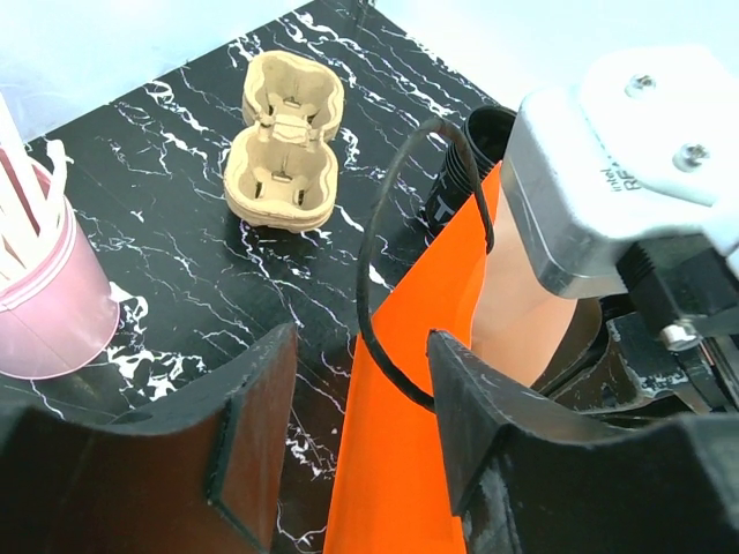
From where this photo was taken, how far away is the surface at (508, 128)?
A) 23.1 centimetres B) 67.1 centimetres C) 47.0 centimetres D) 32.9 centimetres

C

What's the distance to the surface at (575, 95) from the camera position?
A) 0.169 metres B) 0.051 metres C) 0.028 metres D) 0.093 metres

D

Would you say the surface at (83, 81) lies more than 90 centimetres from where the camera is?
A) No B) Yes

A

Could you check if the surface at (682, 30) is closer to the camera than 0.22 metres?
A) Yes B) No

B

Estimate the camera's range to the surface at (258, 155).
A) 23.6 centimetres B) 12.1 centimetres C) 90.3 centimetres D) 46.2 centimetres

D

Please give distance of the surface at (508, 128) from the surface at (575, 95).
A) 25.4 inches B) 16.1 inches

B

